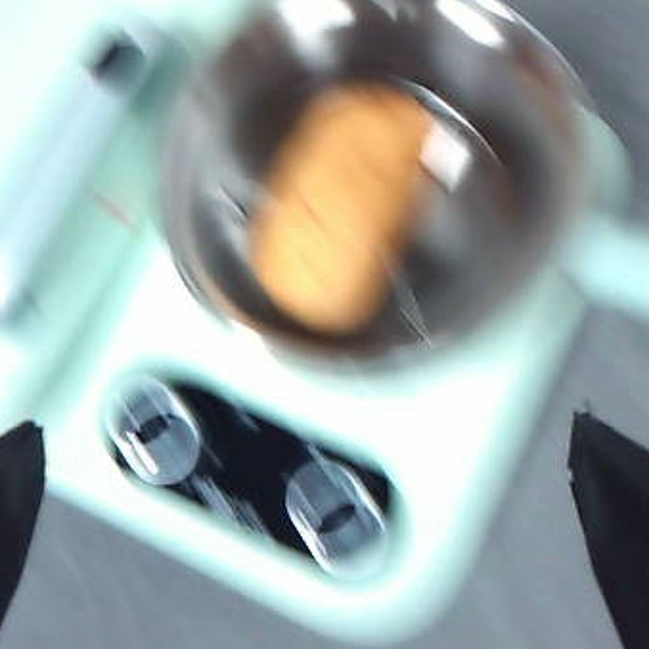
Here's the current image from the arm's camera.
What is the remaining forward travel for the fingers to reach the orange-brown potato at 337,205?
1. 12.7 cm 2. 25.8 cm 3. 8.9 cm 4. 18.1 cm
4
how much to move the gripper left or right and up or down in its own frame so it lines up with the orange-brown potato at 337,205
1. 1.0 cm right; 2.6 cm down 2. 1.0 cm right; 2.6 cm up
1
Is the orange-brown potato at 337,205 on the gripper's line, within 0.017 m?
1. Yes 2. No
2
